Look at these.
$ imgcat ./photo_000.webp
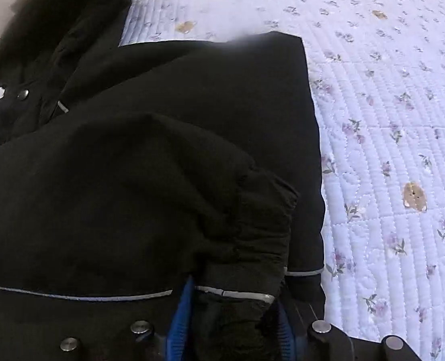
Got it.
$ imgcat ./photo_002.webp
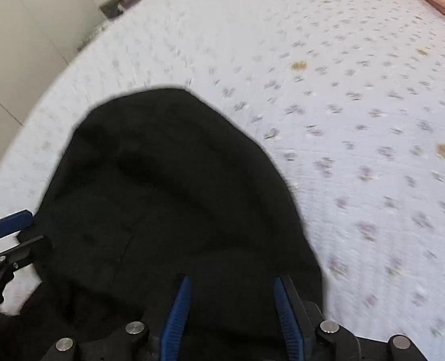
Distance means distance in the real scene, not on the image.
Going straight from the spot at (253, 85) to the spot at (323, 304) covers 21.2cm.
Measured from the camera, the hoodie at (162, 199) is 18.2cm away.
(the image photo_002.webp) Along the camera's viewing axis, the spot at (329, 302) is 12.0cm out.
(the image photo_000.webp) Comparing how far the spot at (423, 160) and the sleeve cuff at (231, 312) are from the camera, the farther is the spot at (423, 160).
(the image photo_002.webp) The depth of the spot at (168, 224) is 16.9cm.
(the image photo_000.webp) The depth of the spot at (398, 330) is 9.1cm.
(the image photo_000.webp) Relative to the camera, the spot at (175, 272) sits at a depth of 10.2cm.
